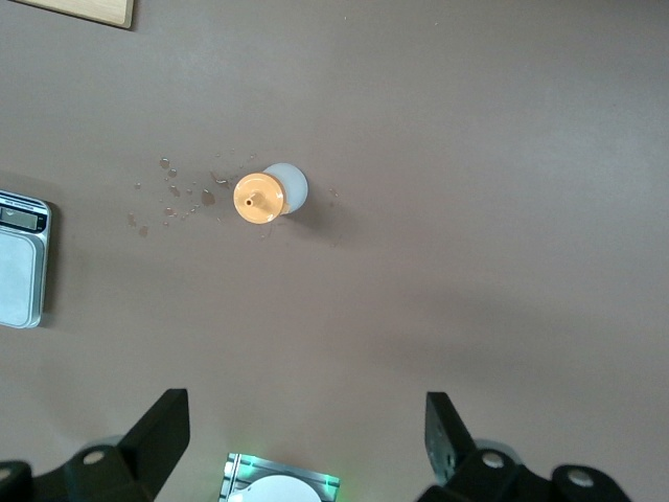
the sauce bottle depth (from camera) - 16.5 inches
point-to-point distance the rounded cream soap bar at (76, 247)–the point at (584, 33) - can't see any rounded cream soap bar
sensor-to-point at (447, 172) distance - 22.3 inches
